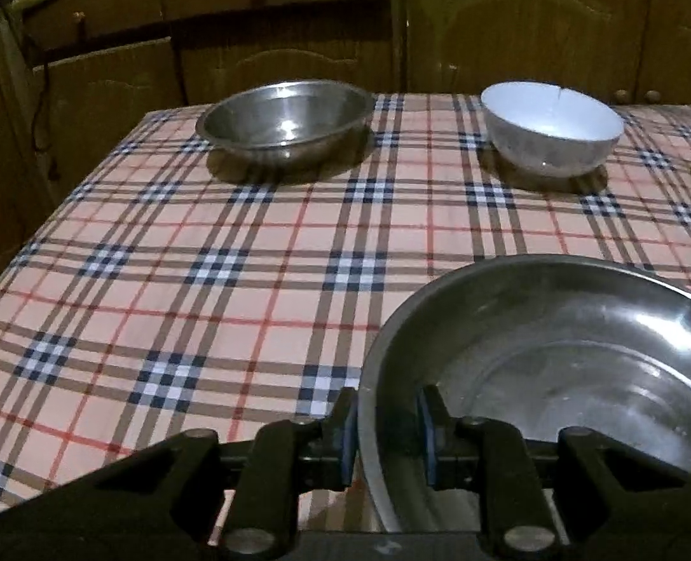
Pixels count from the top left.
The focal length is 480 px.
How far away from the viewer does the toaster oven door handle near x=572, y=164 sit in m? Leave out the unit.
Can't see any toaster oven door handle
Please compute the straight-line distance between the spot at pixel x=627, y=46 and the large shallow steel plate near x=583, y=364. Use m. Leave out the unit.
0.620
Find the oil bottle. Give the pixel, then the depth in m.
Not in the image
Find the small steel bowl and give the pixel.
x=285, y=126
